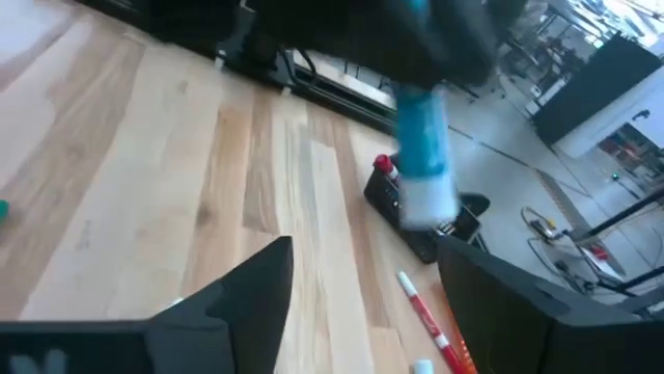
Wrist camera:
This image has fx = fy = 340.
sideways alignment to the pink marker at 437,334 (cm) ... right by 10
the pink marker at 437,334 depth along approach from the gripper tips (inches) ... 7
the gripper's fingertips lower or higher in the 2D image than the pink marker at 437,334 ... higher
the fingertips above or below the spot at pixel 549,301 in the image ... above
